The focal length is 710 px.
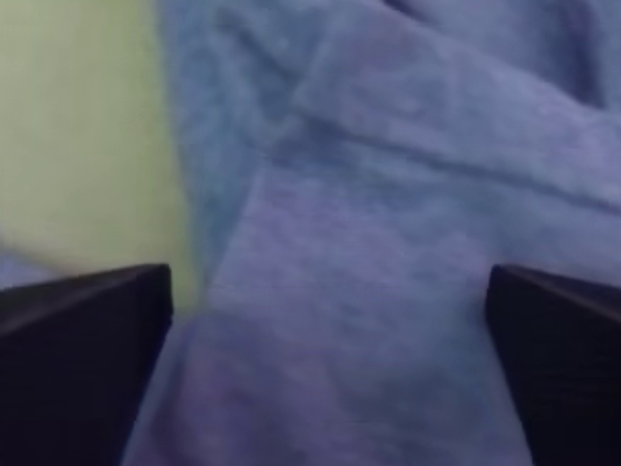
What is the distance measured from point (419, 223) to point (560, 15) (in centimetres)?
6.0

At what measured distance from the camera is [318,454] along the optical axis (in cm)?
11.7

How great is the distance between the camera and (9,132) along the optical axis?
15.5 cm

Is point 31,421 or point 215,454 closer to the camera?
point 31,421

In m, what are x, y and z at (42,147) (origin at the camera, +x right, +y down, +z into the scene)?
(-0.062, -0.018, 0.156)

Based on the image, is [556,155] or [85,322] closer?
[85,322]

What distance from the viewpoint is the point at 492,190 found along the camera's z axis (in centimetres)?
11.4

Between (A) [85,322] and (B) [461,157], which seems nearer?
(A) [85,322]

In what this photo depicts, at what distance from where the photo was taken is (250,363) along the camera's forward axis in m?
0.116

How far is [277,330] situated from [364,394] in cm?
1.8

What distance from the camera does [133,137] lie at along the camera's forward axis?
0.522 feet

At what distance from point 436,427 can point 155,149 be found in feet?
0.289

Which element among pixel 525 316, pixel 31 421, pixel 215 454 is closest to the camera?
pixel 31 421

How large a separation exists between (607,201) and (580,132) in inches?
0.49

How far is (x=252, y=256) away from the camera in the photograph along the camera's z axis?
0.377 feet

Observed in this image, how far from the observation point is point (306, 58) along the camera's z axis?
0.113 meters

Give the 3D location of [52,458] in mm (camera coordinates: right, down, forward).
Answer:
(-29, 26, 74)

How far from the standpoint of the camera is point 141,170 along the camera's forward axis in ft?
0.521

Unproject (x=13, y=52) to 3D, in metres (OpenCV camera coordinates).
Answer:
(-0.072, -0.041, 0.156)

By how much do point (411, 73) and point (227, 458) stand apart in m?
0.072

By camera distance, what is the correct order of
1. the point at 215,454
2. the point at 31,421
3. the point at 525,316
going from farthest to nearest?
the point at 215,454
the point at 525,316
the point at 31,421

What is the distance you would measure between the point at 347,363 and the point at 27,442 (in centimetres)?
5.9

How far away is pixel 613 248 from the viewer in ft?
0.368
